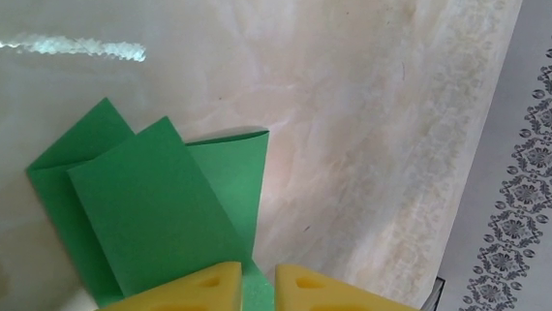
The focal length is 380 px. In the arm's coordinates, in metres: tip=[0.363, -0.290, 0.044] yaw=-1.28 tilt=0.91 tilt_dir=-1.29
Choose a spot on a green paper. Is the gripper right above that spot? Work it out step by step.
Green paper: at (156, 206)
Going straight down, the gripper lands at: (248, 274)
Gap right in the picture ≈ -0.013 m
Gap up in the picture ≈ 0.020 m
Picture right, in the arm's axes = (cos(yaw), sin(yaw)) = (cos(-1.28), sin(-1.28)) = (0.287, -0.958)
Picture up, in the arm's axes = (-sin(yaw), cos(yaw)) = (0.958, 0.287)
Move = gap right × picture right + gap up × picture up = -0.013 × (0.287, -0.958) + 0.020 × (0.958, 0.287) = (0.015, 0.018) m
Target = tip + move = (0.363, -0.290) + (0.015, 0.018) = (0.378, -0.272) m
Length of the move = √(0.015² + 0.018²) = 0.023 m
Lined up (within 0.02 m)? 0.023 ≥ 0.02, so no
